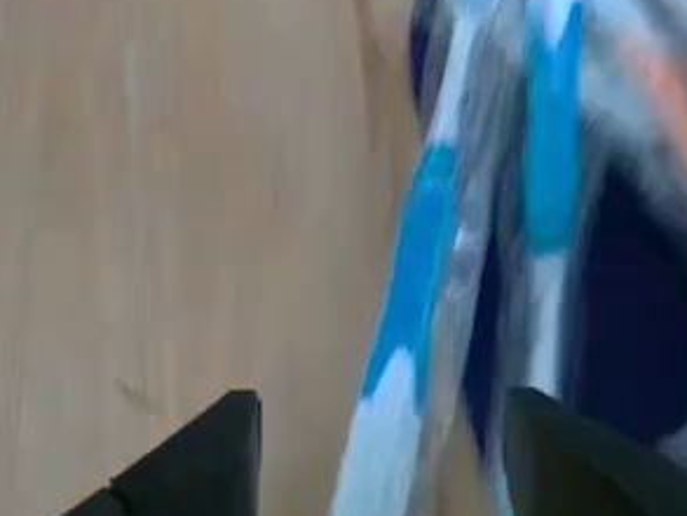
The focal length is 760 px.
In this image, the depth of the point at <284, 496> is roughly 16 cm.
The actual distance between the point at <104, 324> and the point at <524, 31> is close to 12 cm.
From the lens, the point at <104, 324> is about 17 cm away.
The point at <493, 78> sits 18 cm from the camera.
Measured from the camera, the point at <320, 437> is 16 cm away.
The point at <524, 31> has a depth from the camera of 18 cm.
